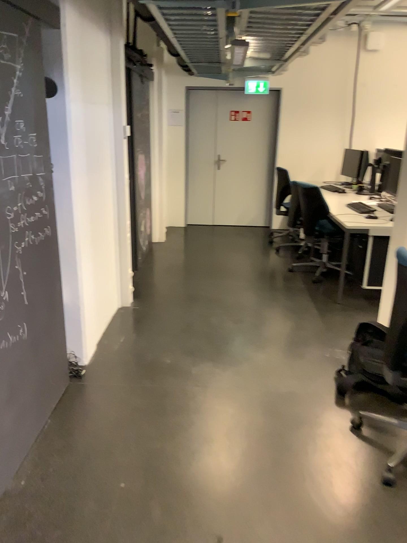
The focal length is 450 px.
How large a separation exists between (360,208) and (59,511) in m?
3.87

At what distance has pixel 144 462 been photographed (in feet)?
7.10

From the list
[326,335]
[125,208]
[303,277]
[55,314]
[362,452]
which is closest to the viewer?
[362,452]

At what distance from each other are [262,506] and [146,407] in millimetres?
899

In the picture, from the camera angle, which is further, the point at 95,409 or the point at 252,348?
the point at 252,348

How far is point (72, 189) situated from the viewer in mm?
2613

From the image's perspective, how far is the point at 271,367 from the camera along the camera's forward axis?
3.04 metres

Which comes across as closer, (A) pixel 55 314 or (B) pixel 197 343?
(A) pixel 55 314

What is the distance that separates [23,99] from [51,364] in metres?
1.35

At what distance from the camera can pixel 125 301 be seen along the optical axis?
155 inches

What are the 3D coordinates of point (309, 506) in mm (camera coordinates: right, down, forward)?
(458, 1034, 1938)

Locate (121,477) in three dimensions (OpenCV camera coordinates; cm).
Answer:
(-37, 97, 207)

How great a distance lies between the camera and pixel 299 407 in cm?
261

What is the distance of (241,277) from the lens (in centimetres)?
468

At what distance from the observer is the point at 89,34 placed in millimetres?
2828

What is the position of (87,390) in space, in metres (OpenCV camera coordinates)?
(-0.70, 0.75, 2.73)

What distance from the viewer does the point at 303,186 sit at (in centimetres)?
469

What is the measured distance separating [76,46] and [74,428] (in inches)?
83.0

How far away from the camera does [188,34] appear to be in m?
3.20

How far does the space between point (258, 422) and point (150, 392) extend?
68cm

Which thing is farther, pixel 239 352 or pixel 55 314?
pixel 239 352

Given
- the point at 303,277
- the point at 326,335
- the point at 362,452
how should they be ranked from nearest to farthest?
the point at 362,452, the point at 326,335, the point at 303,277

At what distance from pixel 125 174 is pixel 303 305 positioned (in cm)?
193
